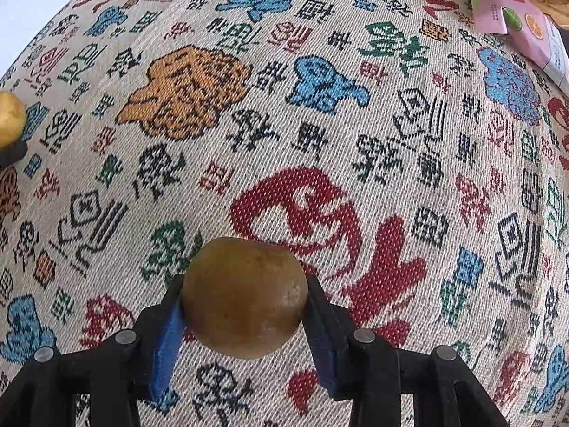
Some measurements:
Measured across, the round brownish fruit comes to 0.044 m.
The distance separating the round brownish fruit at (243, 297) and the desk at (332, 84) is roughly 0.159 m.
